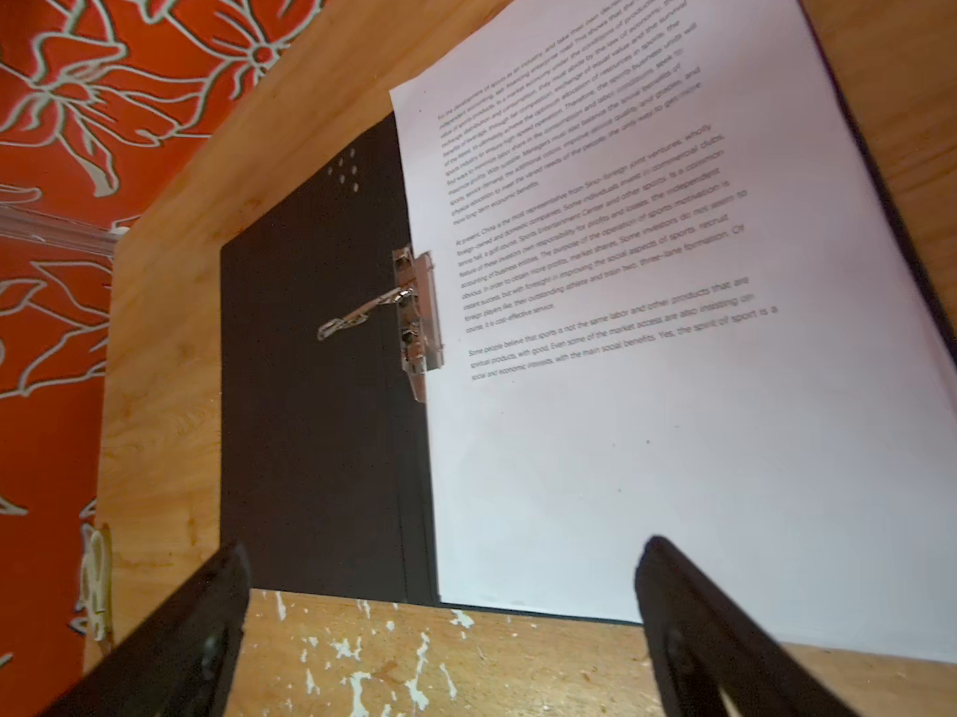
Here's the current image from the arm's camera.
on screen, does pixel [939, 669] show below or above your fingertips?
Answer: below
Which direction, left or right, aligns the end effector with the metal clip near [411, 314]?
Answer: left
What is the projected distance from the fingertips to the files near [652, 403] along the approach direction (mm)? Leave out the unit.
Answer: 91
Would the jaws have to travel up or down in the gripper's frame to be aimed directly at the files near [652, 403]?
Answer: down
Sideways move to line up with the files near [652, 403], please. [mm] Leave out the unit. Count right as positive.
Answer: +90
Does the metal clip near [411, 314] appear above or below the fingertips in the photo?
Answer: above
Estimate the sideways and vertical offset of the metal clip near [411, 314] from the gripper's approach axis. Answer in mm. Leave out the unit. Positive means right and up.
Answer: (-20, -47)
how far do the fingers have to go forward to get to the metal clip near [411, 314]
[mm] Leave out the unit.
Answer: 193
